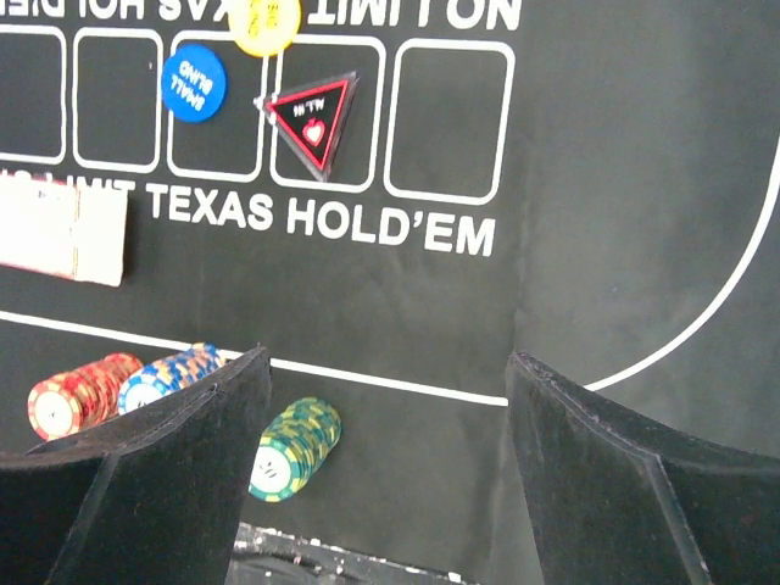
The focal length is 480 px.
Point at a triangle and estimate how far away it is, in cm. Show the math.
Pixel: (312, 116)
Opposite edges: (305, 85), (329, 175)
Apparent size = √((329 − 305)² + (175 − 85)²) = 93 px
Physical size ≈ 6.0 cm
Distance from the camera = focal length × physical size ÷ apparent size = 480 × 6.0 ÷ 93 = 31.0 cm
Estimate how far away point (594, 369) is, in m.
0.30
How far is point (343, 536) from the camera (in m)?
0.35
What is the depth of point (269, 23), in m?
0.31
